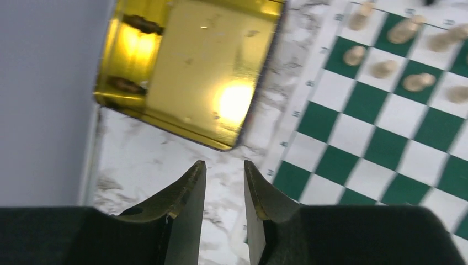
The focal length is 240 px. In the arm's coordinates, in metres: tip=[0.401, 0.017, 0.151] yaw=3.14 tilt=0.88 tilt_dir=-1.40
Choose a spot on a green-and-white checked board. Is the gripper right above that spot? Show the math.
Green-and-white checked board: at (369, 148)
Where the gripper would land: (251, 150)
Offset right in the picture: about 0.126 m
Offset up in the picture: about 0.003 m
Picture right, in the arm's axes = (cos(yaw), sin(yaw)) = (cos(3.14), sin(3.14)) = (-1.000, 0.002)
Picture up, in the arm's axes = (-sin(yaw), cos(yaw)) = (-0.002, -1.000)
Move = offset right * picture right + offset up * picture up = 0.126 * (-1.000, 0.002) + 0.003 * (-0.002, -1.000) = (-0.126, -0.003) m
Goal = tip + move = (0.401, 0.017) + (-0.126, -0.003) = (0.275, 0.014) m
Length of the move = sqrt((-0.126)^2 + (-0.003)^2) = 0.126 m
Lined up (within 0.02 m)? 0.126 >= 0.02, so no
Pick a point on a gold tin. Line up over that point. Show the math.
Gold tin: at (187, 47)
Where the gripper would land: (251, 150)
Offset right in the picture: about -0.076 m
Offset up in the picture: about 0.123 m
Picture right, in the arm's axes = (cos(yaw), sin(yaw)) = (cos(3.14), sin(3.14)) = (-1.000, 0.002)
Picture up, in the arm's axes = (-sin(yaw), cos(yaw)) = (-0.002, -1.000)
Move = offset right * picture right + offset up * picture up = -0.076 * (-1.000, 0.002) + 0.123 * (-0.002, -1.000) = (0.076, -0.123) m
Goal = tip + move = (0.401, 0.017) + (0.076, -0.123) = (0.477, -0.106) m
Length of the move = sqrt(0.076^2 + (-0.123)^2) = 0.145 m
Lined up already (within 0.02 m)? 0.145 >= 0.02, so no
